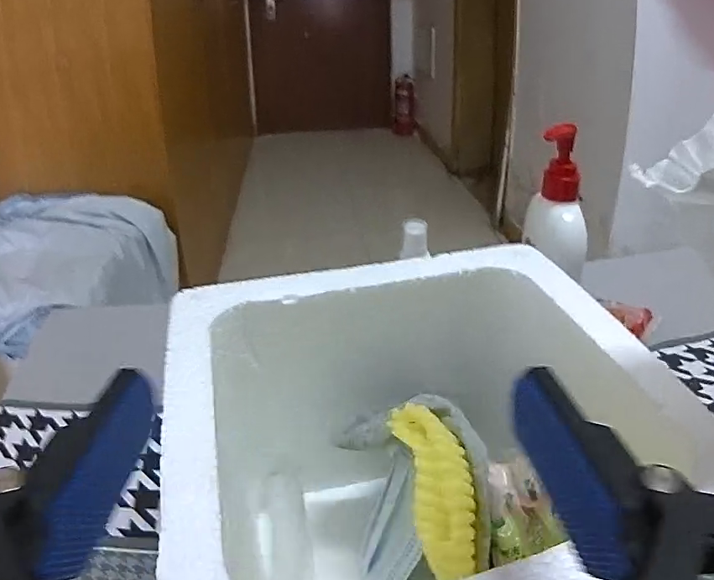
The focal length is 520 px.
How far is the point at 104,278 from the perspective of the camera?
1.034 meters

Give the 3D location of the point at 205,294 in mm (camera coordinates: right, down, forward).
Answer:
(-67, 3, 223)

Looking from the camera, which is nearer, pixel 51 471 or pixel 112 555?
pixel 51 471

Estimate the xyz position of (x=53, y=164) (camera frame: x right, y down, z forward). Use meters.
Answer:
(-0.848, -0.330, 1.233)

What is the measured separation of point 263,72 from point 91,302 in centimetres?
298.3

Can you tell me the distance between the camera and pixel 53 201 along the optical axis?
123.0 centimetres

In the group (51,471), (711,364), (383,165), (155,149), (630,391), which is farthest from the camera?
(383,165)

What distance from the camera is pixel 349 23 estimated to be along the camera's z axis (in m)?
3.358

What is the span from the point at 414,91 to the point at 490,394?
3622mm

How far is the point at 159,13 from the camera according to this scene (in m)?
1.147

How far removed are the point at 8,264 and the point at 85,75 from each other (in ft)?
1.724

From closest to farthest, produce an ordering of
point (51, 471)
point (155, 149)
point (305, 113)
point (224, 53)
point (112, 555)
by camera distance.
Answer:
1. point (51, 471)
2. point (112, 555)
3. point (155, 149)
4. point (224, 53)
5. point (305, 113)

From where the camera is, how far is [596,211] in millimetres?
1487

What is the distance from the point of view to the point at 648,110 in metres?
1.230

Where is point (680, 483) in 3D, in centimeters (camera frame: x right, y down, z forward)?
(5.4, 3.4, 7.0)

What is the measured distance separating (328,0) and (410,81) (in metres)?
0.845

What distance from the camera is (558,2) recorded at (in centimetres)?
147.2

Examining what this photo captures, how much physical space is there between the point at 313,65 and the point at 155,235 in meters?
2.679

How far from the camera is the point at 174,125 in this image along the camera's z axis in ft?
4.433

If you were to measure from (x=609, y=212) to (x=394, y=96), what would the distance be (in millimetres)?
2535

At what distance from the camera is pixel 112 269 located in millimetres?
1076

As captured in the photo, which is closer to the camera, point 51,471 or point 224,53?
point 51,471

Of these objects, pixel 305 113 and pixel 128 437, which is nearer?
pixel 128 437
